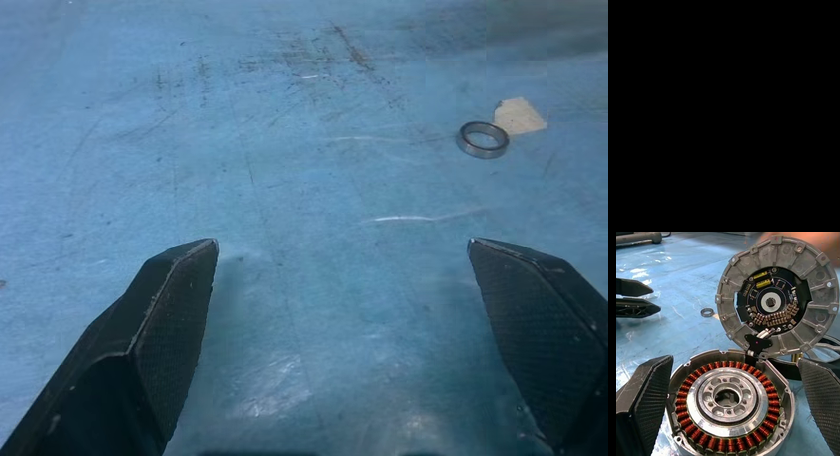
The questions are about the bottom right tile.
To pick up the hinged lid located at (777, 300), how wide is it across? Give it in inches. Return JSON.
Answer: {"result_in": 3.5}
